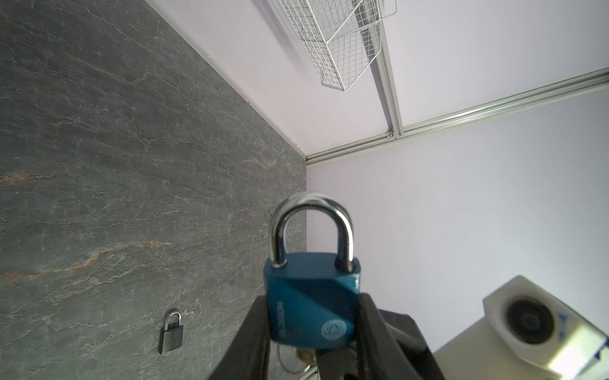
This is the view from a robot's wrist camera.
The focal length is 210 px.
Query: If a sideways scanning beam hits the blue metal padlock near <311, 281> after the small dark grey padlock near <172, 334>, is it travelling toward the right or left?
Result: right
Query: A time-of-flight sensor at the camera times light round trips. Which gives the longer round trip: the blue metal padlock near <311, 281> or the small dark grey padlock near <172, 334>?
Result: the small dark grey padlock
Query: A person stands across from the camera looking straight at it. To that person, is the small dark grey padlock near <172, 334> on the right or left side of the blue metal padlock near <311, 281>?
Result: right
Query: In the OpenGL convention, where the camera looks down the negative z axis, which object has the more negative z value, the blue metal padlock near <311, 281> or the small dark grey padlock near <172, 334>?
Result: the small dark grey padlock
